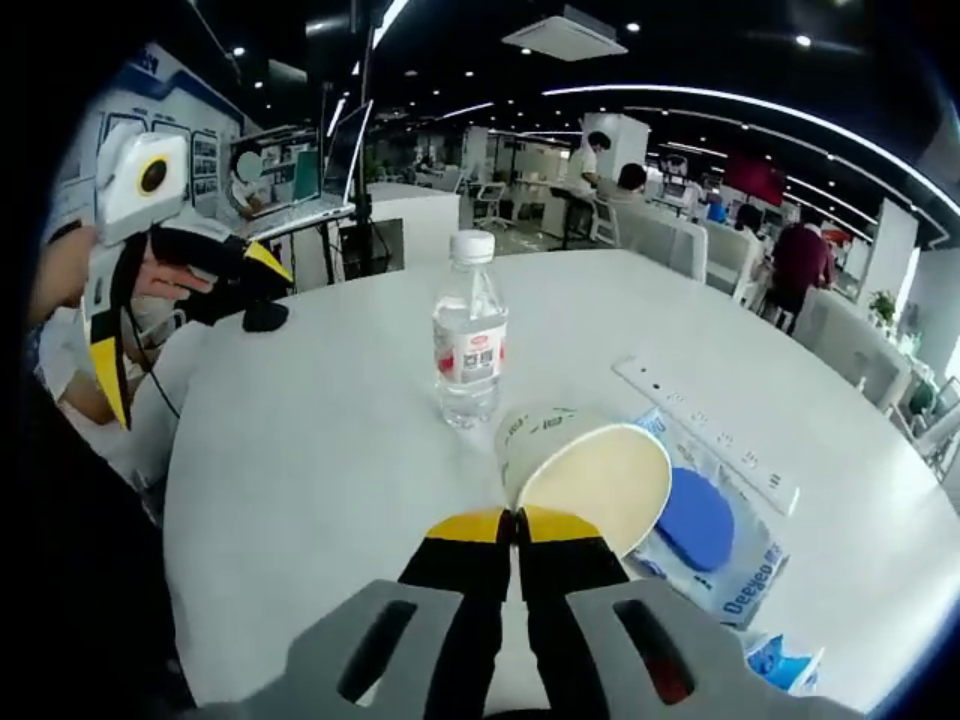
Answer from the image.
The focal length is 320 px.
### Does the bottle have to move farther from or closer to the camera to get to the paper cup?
Closer.

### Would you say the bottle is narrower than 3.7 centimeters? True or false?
False.

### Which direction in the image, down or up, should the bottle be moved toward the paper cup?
Down.

